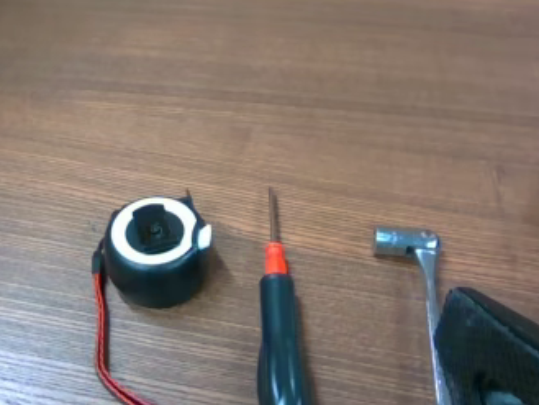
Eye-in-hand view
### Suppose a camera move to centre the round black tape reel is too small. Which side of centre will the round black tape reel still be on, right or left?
left

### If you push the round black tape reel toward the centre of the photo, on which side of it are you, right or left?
left

